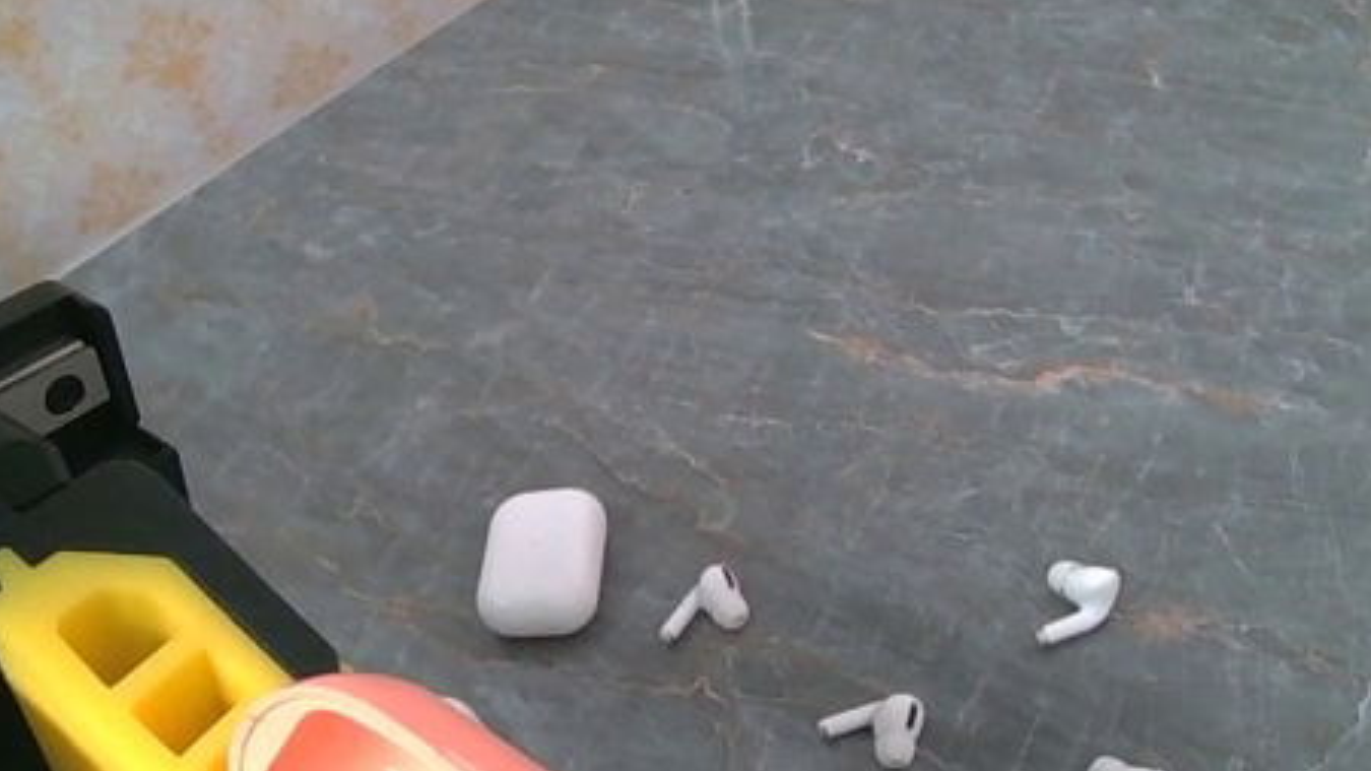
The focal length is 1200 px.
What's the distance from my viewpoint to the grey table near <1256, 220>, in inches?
~18.9 in
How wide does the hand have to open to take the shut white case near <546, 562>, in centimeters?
~4.4 cm
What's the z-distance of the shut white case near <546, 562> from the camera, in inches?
~16.8 in
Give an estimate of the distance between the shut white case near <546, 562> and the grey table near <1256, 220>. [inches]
~12.5 in
